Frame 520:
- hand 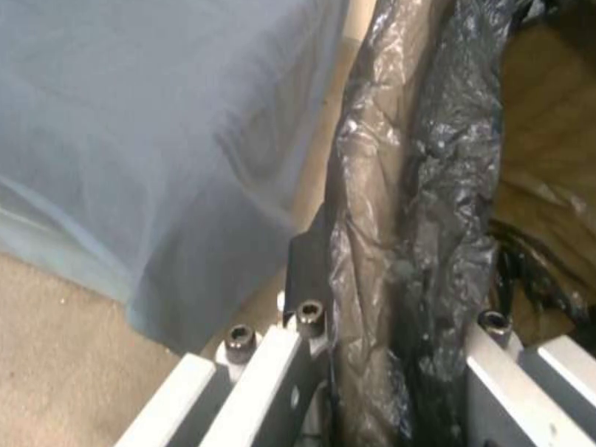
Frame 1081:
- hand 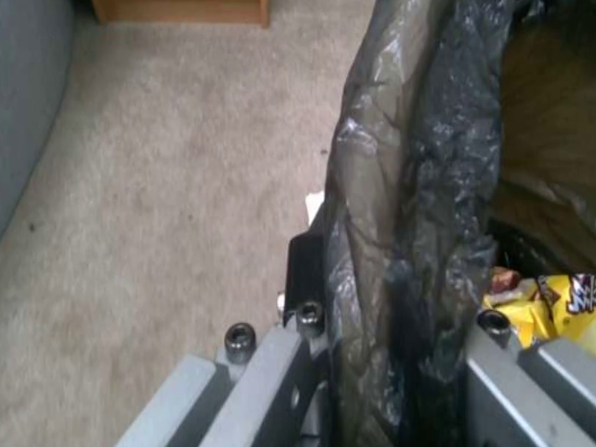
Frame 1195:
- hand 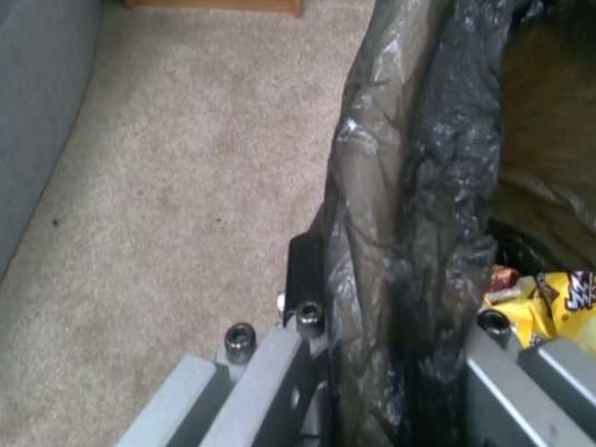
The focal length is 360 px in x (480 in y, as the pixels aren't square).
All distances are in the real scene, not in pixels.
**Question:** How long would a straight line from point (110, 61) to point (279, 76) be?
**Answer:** 34.8 cm

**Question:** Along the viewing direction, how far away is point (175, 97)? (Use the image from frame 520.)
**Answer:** 36.0 cm

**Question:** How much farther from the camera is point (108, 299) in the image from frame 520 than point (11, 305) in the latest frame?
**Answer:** 9.6 cm

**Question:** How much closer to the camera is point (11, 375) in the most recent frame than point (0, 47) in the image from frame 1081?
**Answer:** 7.6 cm

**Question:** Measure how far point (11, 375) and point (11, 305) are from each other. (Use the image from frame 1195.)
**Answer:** 8.1 cm

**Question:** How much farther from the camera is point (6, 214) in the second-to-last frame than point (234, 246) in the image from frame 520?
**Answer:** 21.1 cm

